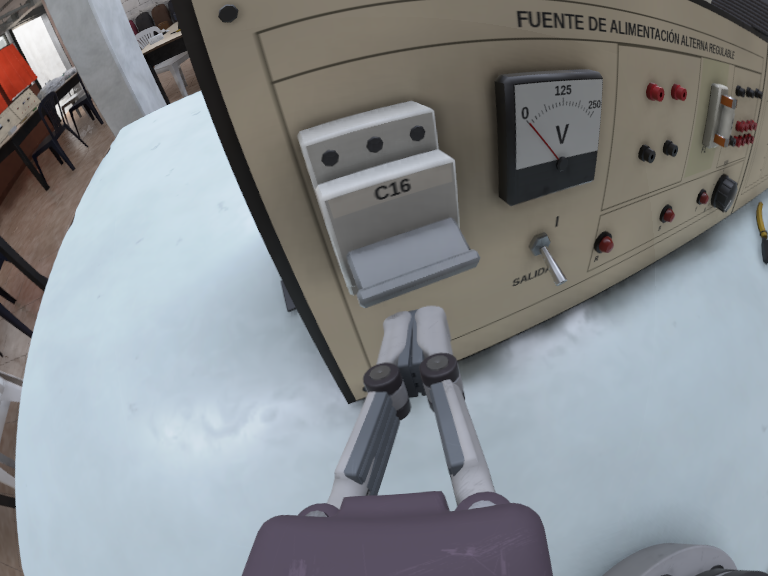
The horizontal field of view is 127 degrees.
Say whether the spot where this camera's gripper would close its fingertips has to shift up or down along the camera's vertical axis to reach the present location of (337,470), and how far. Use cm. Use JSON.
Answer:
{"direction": "down", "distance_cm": 2.1}

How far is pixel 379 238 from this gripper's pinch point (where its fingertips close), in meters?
0.04

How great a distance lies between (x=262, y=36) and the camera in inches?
4.03

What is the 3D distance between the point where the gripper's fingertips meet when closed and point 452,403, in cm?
4.3

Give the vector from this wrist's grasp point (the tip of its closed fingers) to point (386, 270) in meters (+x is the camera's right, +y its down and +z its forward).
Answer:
(-0.011, -0.029, 0.005)

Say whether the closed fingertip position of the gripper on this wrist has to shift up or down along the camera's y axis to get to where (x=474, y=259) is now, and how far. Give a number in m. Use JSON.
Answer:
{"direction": "up", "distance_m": 0.033}

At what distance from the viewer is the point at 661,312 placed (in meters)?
0.28

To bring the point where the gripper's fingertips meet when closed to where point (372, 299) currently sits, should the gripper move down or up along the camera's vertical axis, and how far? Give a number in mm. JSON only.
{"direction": "up", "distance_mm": 18}

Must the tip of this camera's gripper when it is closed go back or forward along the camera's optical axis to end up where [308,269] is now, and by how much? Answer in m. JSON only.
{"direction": "forward", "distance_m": 0.050}

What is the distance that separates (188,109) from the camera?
66.0 centimetres

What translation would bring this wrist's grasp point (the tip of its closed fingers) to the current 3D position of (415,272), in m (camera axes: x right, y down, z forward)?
(0.000, -0.028, 0.003)

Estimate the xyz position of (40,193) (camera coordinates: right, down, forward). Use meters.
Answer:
(-3.763, -1.035, 2.341)

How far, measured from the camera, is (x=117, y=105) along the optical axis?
1230mm

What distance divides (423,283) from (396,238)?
0.02 m

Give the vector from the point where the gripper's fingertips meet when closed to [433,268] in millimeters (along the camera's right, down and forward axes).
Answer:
(7, -29, 4)

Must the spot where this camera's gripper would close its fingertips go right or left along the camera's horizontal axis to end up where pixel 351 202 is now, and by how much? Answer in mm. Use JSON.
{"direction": "left", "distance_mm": 24}

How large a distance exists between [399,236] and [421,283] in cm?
2.2

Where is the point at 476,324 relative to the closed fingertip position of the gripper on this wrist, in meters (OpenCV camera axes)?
(0.058, 0.006, 0.127)

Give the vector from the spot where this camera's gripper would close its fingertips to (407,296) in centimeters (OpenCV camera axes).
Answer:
(0.2, -1.7, 8.5)

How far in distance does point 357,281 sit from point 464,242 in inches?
1.80
